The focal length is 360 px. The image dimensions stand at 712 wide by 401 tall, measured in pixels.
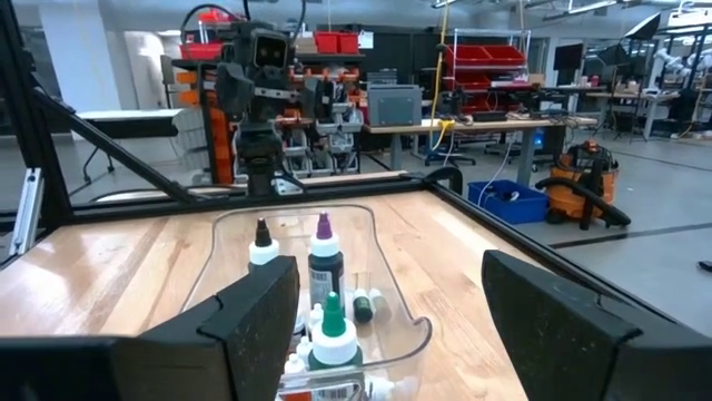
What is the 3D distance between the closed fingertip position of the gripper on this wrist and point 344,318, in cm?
12.4

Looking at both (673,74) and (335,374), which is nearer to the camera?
(335,374)

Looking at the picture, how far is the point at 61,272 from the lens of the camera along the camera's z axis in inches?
19.90

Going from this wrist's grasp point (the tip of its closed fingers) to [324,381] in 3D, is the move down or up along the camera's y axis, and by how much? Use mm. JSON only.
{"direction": "down", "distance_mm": 81}

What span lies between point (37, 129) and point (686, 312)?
92.78 inches

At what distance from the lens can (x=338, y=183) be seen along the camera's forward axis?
84.0cm

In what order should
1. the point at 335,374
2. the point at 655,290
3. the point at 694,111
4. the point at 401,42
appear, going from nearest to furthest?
the point at 335,374 < the point at 655,290 < the point at 401,42 < the point at 694,111

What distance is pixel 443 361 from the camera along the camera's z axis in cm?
33.2

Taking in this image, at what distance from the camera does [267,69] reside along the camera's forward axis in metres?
0.50

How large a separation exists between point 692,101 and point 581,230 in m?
3.54

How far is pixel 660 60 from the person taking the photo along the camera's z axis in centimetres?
436.9

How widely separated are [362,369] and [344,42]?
2.31 meters

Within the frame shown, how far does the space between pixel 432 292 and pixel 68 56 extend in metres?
5.37

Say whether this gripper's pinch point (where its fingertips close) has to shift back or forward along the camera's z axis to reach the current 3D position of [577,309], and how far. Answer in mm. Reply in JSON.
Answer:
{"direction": "back", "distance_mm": 41}

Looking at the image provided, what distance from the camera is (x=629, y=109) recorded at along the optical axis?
180.03 inches

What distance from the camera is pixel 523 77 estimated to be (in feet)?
11.04

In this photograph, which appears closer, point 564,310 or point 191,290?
point 564,310

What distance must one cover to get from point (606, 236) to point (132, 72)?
5160 millimetres

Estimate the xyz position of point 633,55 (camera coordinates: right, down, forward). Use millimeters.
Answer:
(3365, -1789, 4333)

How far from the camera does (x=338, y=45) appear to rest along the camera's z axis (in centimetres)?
223.4

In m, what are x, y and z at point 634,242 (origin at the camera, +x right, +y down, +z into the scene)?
(1.762, 0.255, 2.261)

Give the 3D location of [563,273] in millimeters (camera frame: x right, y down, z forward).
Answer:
(259, 90, 449)

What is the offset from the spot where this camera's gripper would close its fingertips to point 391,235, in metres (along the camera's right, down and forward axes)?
(0.045, 0.036, 0.482)

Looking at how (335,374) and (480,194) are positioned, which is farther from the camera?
(480,194)

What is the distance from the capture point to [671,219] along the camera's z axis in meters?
2.54

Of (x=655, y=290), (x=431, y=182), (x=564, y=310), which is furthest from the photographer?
(x=655, y=290)

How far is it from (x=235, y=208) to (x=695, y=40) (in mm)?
5936
